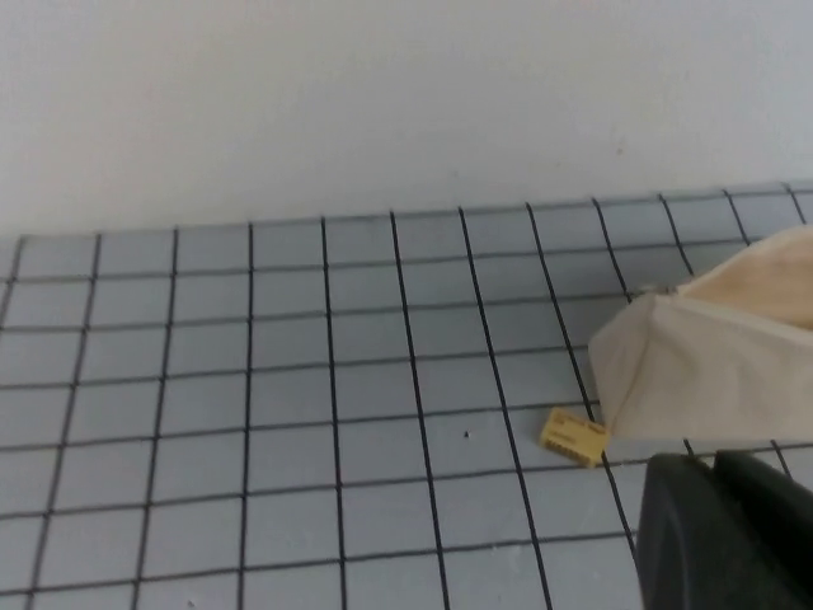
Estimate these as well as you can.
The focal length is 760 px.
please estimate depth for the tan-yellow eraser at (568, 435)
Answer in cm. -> ~44.1 centimeters
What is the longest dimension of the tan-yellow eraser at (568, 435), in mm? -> ~34 millimeters
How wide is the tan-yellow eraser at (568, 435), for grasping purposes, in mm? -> ~24 millimeters
